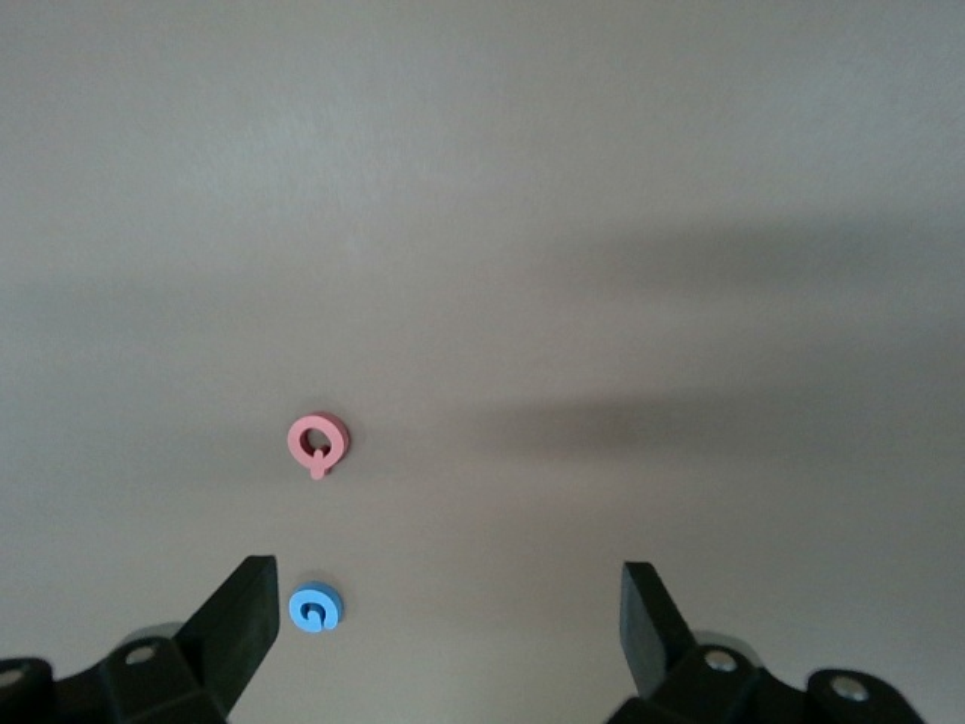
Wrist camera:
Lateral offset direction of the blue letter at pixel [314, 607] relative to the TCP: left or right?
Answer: left
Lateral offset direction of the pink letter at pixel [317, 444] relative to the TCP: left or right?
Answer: left
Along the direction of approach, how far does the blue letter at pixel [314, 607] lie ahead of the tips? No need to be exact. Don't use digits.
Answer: nineteen centimetres
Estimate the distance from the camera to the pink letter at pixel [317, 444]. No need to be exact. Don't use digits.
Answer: thirty-four centimetres
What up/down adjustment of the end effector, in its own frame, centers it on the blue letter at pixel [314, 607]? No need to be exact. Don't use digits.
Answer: eleven centimetres down
